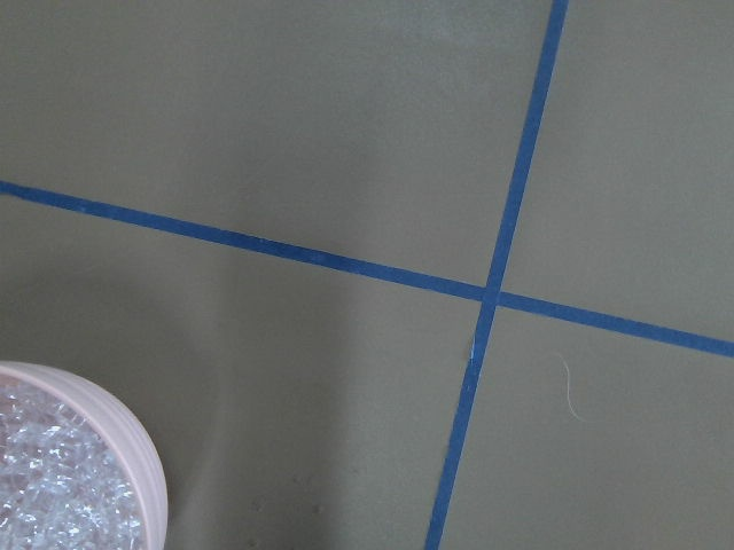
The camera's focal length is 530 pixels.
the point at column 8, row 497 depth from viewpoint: 33.7 cm
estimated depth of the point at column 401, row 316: 36.6 cm
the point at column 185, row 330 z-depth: 37.2 cm
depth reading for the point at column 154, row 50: 36.7 cm
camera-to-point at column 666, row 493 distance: 36.3 cm
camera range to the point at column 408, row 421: 36.8 cm
